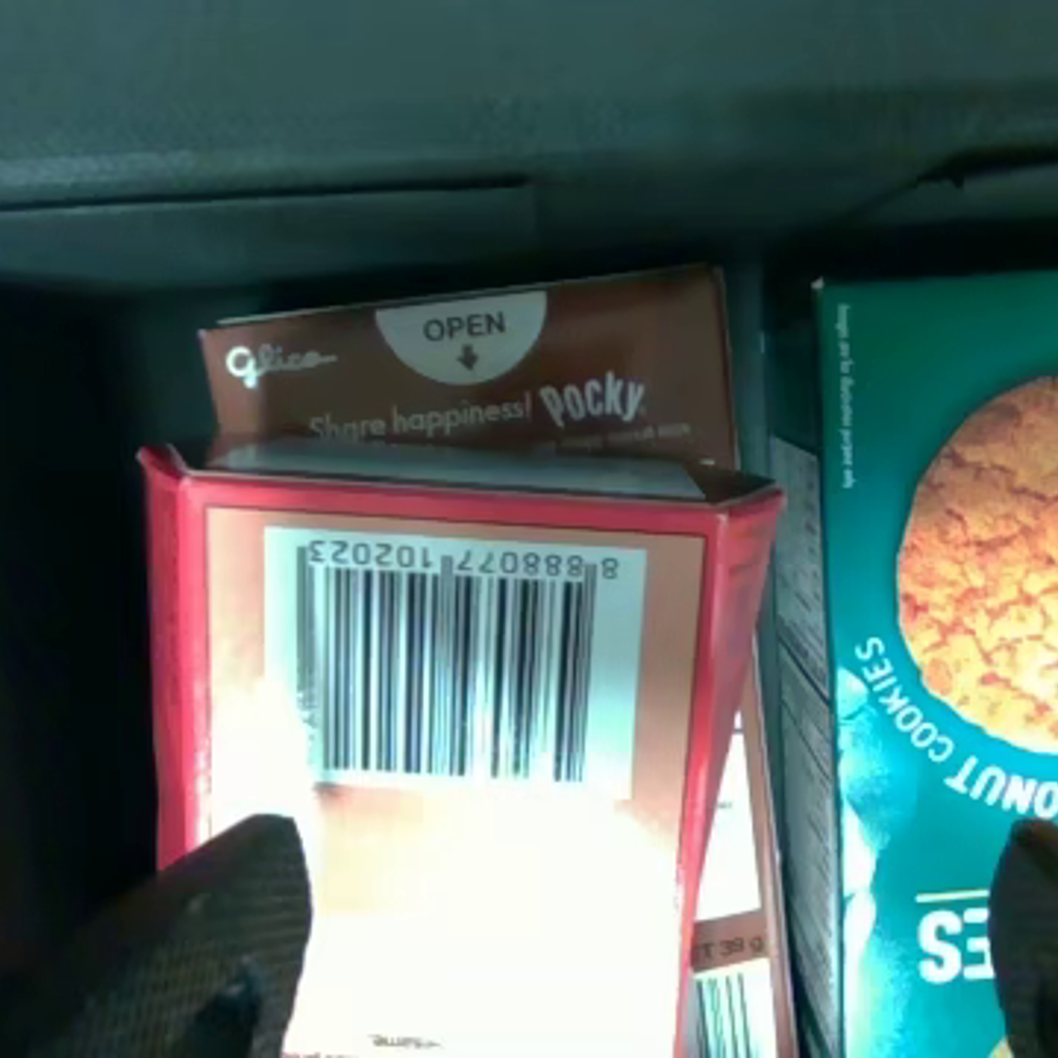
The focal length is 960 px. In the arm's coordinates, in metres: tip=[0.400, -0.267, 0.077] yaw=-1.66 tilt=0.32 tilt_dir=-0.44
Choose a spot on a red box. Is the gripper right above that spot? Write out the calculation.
Red box: pixel (501, 821)
Where the gripper would land: (626, 829)
Gap right in the image ≈ -0.013 m
Gap up in the image ≈ 0.001 m
Image right, in the arm's axes = (cos(yaw), sin(yaw)) = (cos(-1.66), sin(-1.66)) = (-0.089, -0.996)
Image up, in the arm's axes = (-sin(yaw), cos(yaw)) = (0.996, -0.089)
Move = gap right × image right + gap up × image up = -0.013 × (-0.089, -0.996) + 0.001 × (0.996, -0.089) = (0.002, 0.013) m
Goal = tip + move = (0.400, -0.267) + (0.002, 0.013) = (0.402, -0.254) m
Distance to move = √(0.002² + 0.013²) = 0.013 m
Lined up (within 0.02 m)? 0.013 < 0.02, so yes
